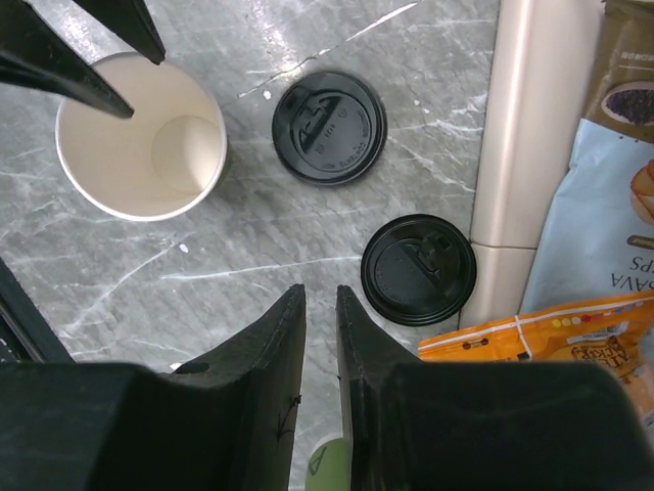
Input: Tell me if the black lid at column 329, row 126 is nearer to the camera than 10cm.
Output: No
Input: depth of the takeout coffee cup at column 133, row 153
Output: Roughly 28.2cm
Input: Judging from the image, how far is the black lid at column 329, row 126 from the takeout coffee cup at column 133, row 153?
Output: Roughly 14.4cm
Input: Looking at this photo, what's the depth of point column 606, row 103?
Output: Roughly 28.4cm
Input: How much distance separates the camera from point column 618, row 67?
Output: Roughly 27.8cm
Input: Less than 64cm between the lens and point column 511, row 84?
Output: Yes
Input: From this vantage point, how far off is point column 522, row 53?
Output: Roughly 30.3cm
Input: Compute the depth of point column 155, row 189 in camera coordinates.
Output: Roughly 29.8cm
